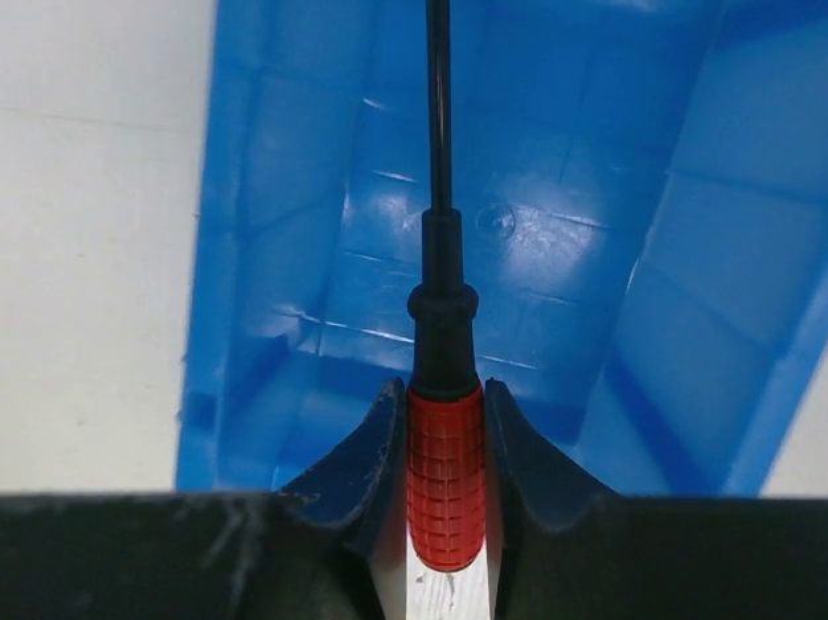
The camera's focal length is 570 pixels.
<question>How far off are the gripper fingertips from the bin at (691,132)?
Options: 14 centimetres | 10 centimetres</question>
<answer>14 centimetres</answer>
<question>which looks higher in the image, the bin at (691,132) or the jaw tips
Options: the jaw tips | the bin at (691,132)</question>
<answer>the bin at (691,132)</answer>
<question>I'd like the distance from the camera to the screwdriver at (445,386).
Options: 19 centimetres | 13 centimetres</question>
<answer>13 centimetres</answer>
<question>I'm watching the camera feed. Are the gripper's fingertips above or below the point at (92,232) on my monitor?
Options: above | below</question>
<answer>below</answer>
